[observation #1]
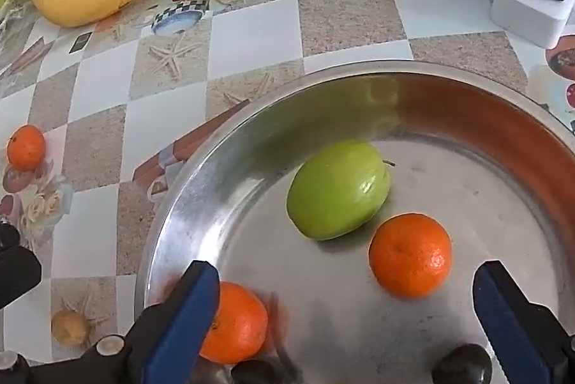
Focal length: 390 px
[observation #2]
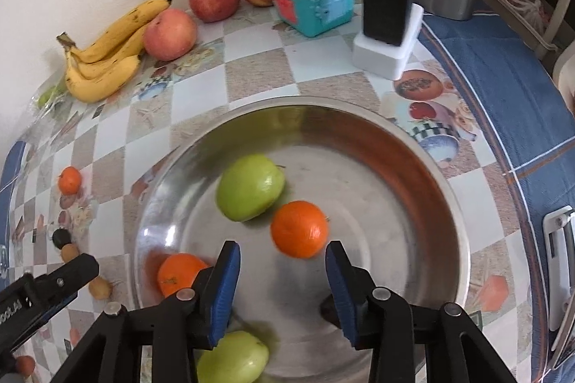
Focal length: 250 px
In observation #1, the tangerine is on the left.
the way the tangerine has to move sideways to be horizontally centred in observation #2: right.
